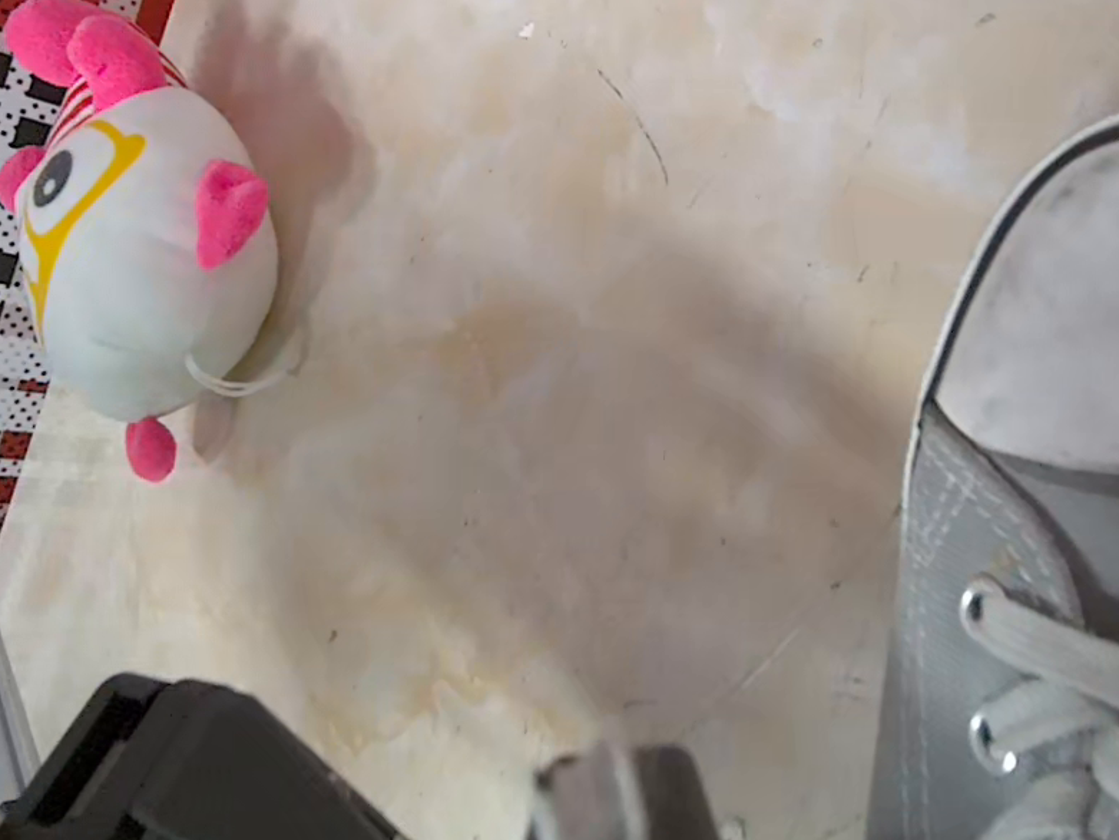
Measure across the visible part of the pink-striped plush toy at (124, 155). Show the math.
True size ≈ 16.0 cm
Opposite edges: (84, 2), (191, 405)
Size in the image = √((191 − 84)² + (405 − 2)²) = 417 px
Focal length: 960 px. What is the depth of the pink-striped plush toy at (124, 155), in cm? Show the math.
Depth = focal length × true size ÷ size in the image = 960 × 16.0 ÷ 417 = 36.8 cm
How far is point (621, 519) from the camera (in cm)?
24.8
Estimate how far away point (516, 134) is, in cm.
30.8
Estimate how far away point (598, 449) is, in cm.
25.8
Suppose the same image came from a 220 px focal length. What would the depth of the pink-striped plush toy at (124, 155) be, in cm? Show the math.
Depth = focal length × true size ÷ size in the image = 220 × 16.0 ÷ 417 = 8.4 cm
